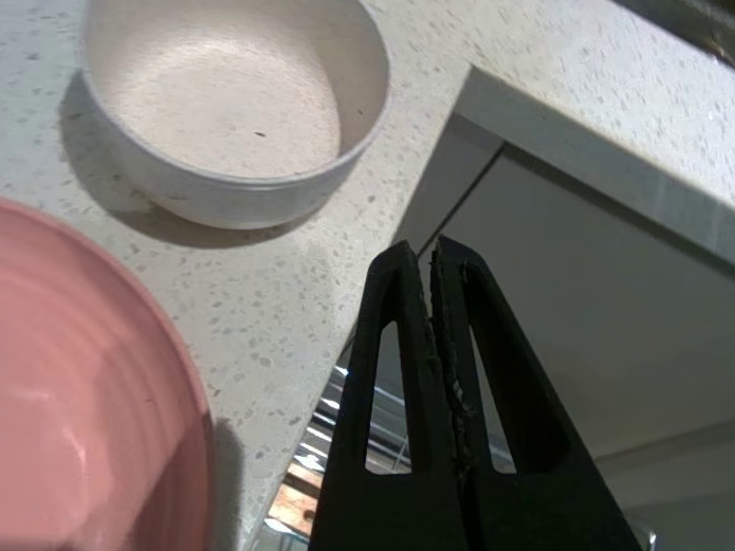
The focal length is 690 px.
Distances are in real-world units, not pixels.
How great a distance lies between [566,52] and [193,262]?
0.701ft

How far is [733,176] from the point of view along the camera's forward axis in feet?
1.108

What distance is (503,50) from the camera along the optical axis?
335 millimetres

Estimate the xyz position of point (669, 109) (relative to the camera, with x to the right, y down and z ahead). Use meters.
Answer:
(0.153, -0.084, 0.344)

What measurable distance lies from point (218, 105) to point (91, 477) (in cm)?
15.7

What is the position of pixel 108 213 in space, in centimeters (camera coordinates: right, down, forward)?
(-10.0, -2.4, 26.6)

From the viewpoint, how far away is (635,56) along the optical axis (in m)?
0.353

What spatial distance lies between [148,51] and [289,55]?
0.197ft

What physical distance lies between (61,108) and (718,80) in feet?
1.059

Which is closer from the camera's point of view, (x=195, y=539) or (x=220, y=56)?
(x=195, y=539)

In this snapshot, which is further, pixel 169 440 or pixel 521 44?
pixel 521 44

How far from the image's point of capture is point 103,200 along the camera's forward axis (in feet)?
0.878

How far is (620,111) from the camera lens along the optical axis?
1.103 ft

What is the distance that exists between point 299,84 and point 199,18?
5.1 centimetres

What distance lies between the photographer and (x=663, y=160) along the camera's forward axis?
0.331 metres

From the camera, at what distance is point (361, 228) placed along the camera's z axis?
11.13 inches

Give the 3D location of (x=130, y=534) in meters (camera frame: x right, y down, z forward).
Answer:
(-0.077, 0.084, 0.221)

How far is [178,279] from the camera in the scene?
0.260 m

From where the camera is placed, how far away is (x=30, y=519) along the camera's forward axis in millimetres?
219

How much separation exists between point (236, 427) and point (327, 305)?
5.8 centimetres

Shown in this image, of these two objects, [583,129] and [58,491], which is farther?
[583,129]
